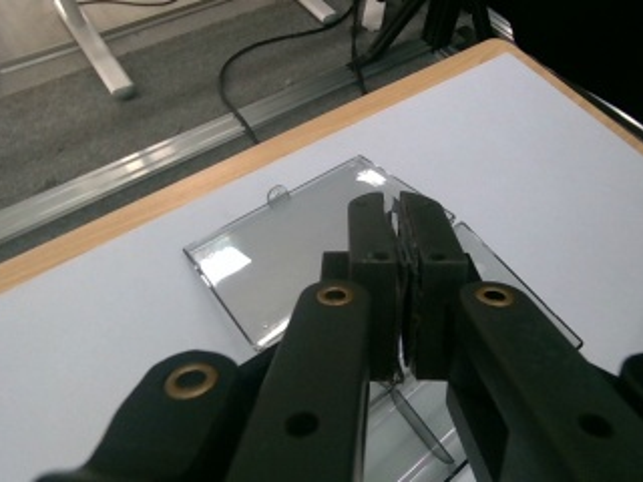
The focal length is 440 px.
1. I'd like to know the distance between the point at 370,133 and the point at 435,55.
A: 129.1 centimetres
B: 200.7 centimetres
A
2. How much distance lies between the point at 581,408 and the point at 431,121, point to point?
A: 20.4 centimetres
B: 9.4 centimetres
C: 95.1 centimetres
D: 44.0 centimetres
D
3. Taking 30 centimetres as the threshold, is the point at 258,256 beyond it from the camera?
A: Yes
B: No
A
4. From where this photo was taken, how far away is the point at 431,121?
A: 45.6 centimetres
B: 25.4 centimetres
A
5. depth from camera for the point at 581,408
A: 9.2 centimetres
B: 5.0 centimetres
B
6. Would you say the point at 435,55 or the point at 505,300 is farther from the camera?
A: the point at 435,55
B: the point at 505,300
A
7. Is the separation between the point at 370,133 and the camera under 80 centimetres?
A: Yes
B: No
A
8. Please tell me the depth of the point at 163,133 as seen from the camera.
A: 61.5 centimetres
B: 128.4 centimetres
B
